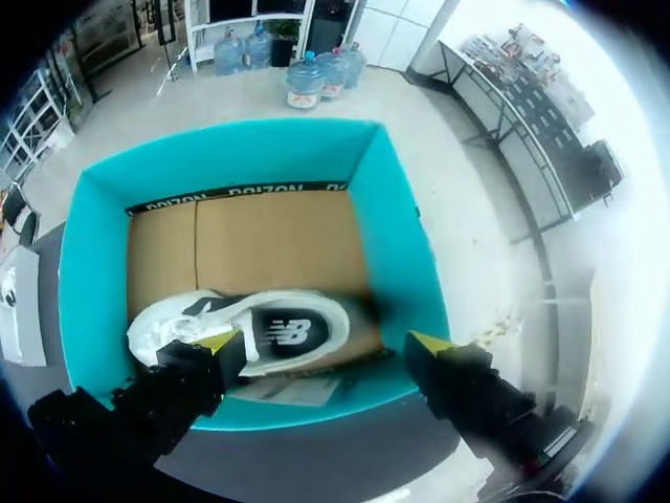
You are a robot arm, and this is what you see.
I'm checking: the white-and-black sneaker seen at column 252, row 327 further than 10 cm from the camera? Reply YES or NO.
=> YES.
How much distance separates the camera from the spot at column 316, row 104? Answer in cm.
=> 143 cm.
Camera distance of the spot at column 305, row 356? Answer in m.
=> 0.22 m.
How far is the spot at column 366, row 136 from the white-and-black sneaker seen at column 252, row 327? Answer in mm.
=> 255 mm.
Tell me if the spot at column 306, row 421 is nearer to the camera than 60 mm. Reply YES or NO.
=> NO.
